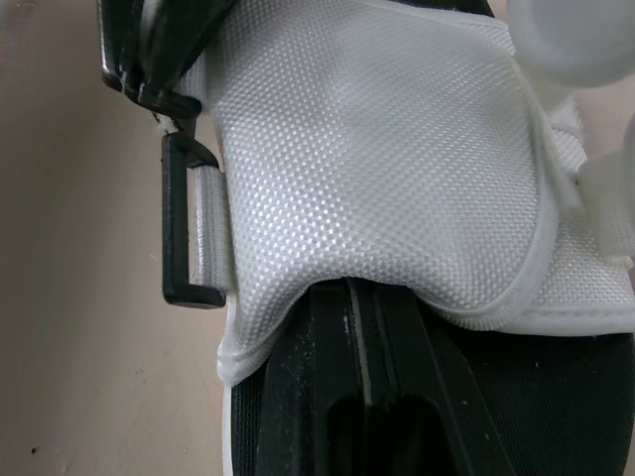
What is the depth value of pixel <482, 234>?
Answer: Approximately 7.3 cm.
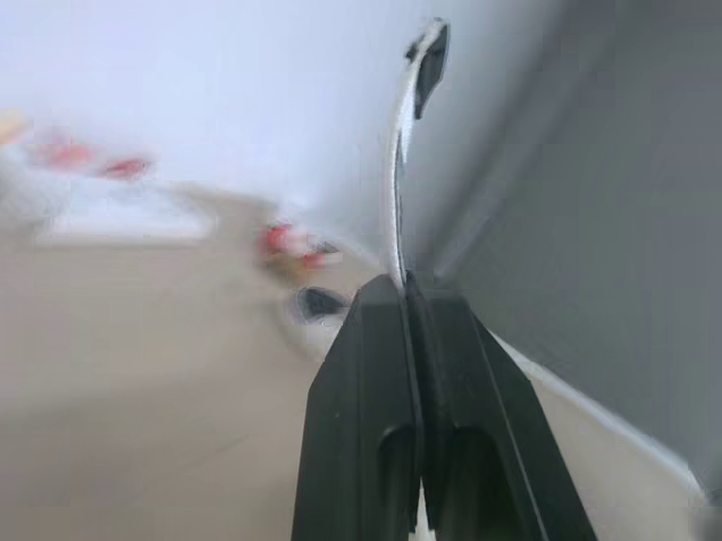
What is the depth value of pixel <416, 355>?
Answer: Approximately 6.8 cm.
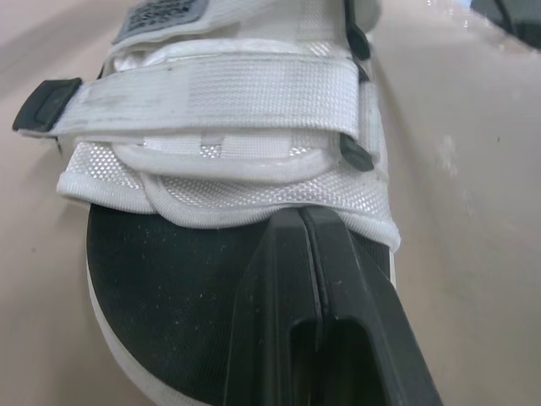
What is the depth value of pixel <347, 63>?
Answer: Approximately 9.9 cm.
